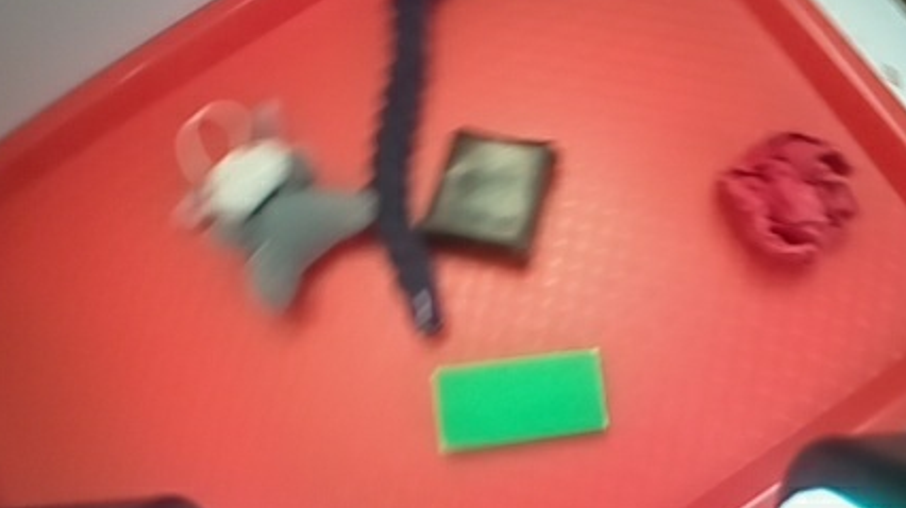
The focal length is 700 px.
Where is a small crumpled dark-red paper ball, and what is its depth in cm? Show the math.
Pixel: (792, 196)
Edges: (746, 242), (836, 152)
Size in pixels = √((836 − 746)² + (242 − 152)²) = 127 px
Physical size ≈ 4.5 cm
Depth = focal length × physical size ÷ size in pixels = 700 × 4.5 ÷ 127 = 24.8 cm
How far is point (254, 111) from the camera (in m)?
0.300
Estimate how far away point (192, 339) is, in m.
0.281
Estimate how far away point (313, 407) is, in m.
0.273
